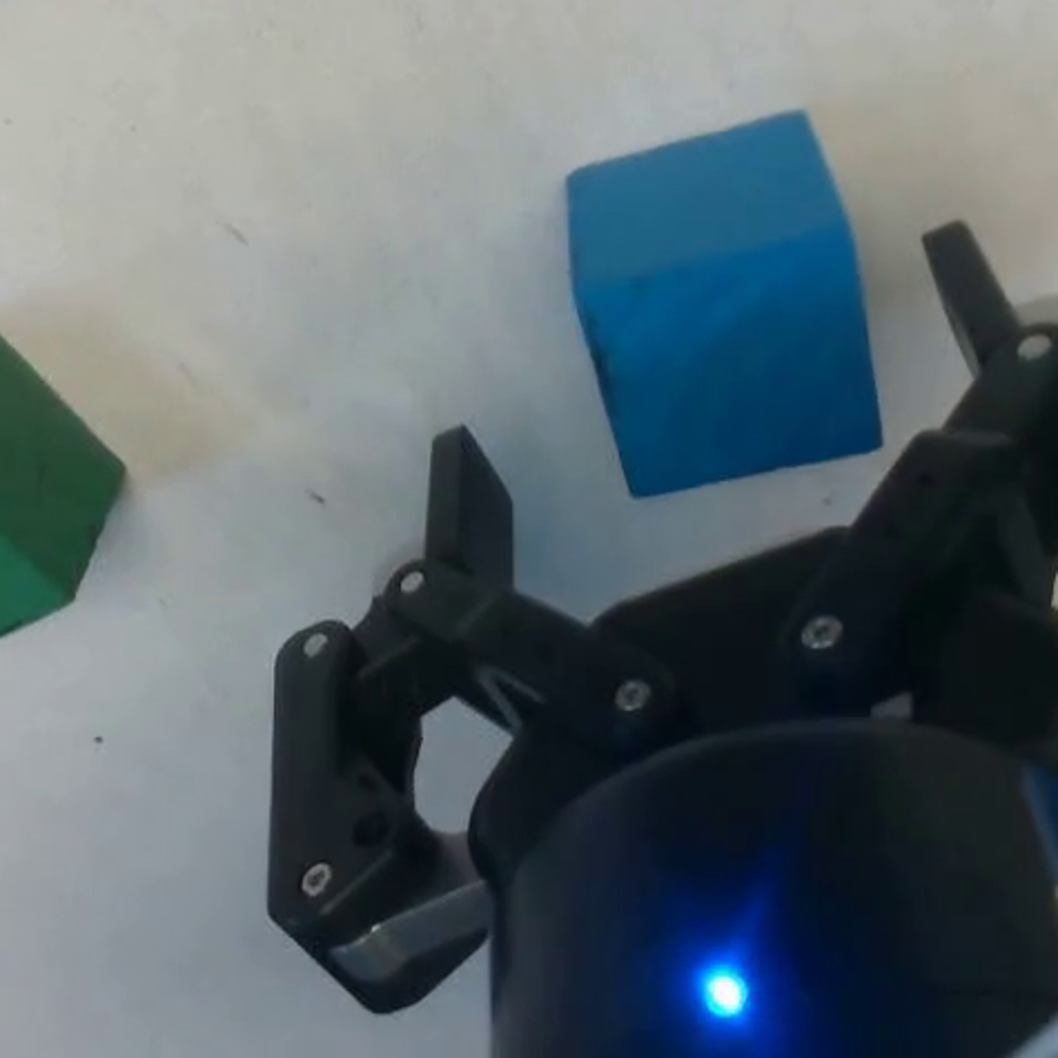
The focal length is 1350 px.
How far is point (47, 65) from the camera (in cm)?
26.8
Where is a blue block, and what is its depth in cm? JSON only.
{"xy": [709, 243], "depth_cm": 23.7}
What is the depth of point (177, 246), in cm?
29.1
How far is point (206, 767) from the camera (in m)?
0.40
